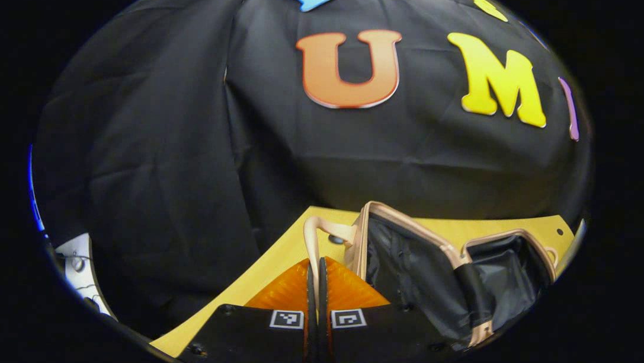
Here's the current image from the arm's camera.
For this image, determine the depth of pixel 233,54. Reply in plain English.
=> Maybe 432 millimeters.
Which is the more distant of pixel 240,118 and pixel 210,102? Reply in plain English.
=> Farther: pixel 240,118
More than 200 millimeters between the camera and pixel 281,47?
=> yes
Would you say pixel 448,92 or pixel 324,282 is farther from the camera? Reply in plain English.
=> pixel 448,92
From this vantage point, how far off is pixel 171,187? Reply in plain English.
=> About 402 millimeters.
